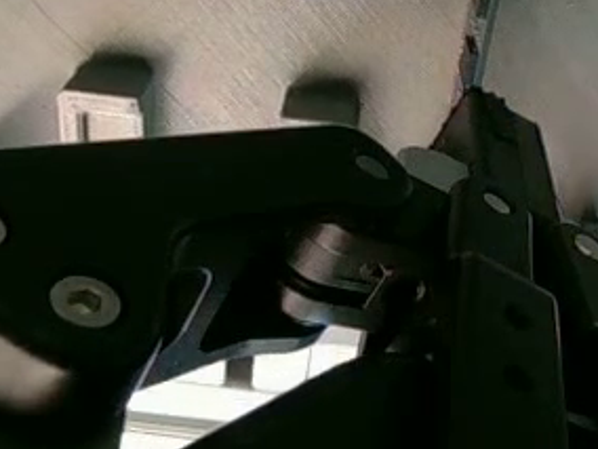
Measured from the camera, point <409, 344> is 10.4 cm away.
Point <281, 49> is at a depth of 18.9 cm.
Relative to the camera, point <457, 391> sits at a depth of 8.0 cm.
The distance from the camera to point <361, 391> is 8.5 cm.
Measured from the camera, point <108, 15> is 18.9 cm away.
